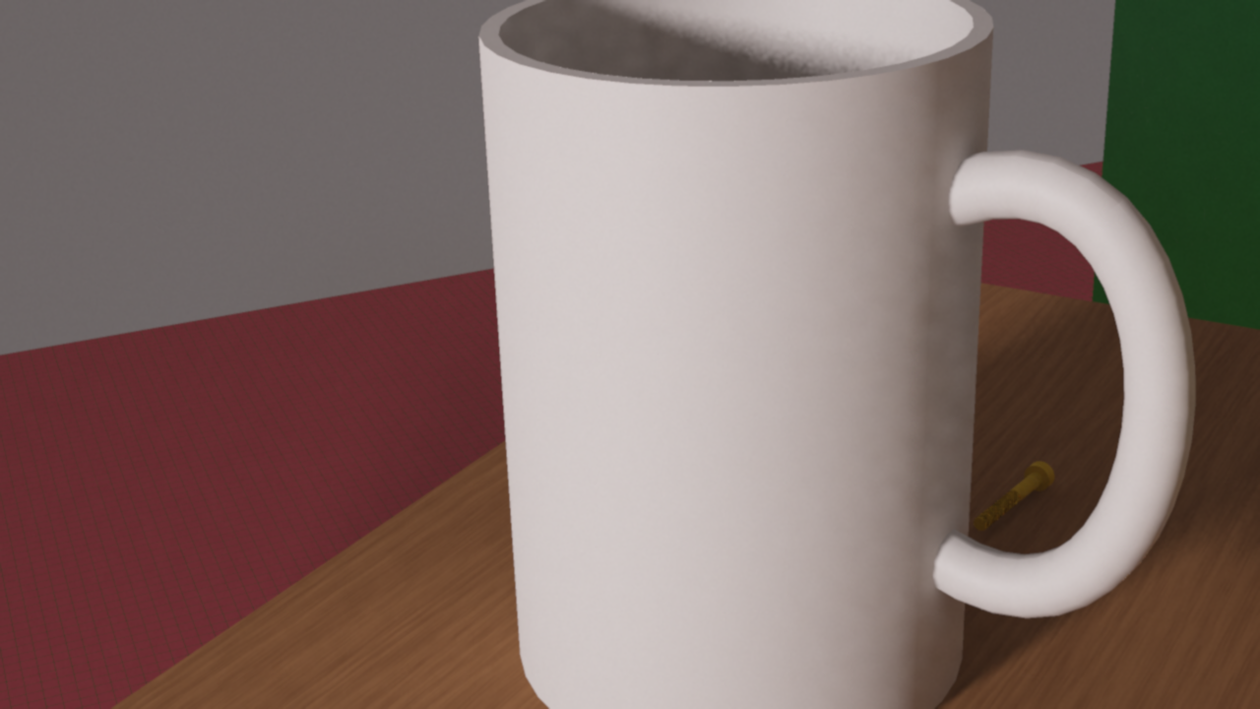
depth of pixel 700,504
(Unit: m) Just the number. 0.262
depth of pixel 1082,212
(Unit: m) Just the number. 0.246
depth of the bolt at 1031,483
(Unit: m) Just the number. 0.358
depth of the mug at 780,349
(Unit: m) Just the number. 0.251
